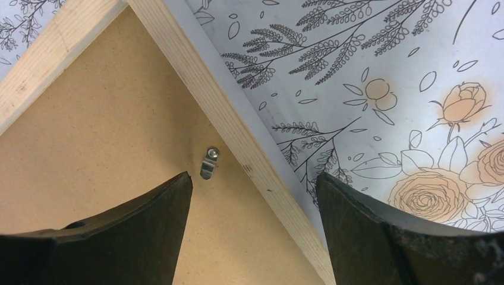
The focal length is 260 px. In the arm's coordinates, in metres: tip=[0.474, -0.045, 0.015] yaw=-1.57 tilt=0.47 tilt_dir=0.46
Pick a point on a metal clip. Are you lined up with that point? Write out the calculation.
Metal clip: pixel (208, 164)
Going straight down, the gripper lands at: (253, 177)
Error right in the image ≈ -0.027 m
Error up in the image ≈ 0.004 m
Image right, in the arm's axes = (cos(yaw), sin(yaw)) = (cos(-1.57), sin(-1.57)) = (0.001, -1.000)
Image up, in the arm's axes = (-sin(yaw), cos(yaw)) = (1.000, 0.001)
Move = error right * image right + error up * image up = -0.027 * (0.001, -1.000) + 0.004 * (1.000, 0.001) = (0.004, 0.027) m
New position = tip + move = (0.474, -0.045) + (0.004, 0.027) = (0.478, -0.018) m
Length of the move = sqrt(0.004^2 + 0.027^2) = 0.027 m
Lined up (within 0.02 m)? 0.027 >= 0.02, so no
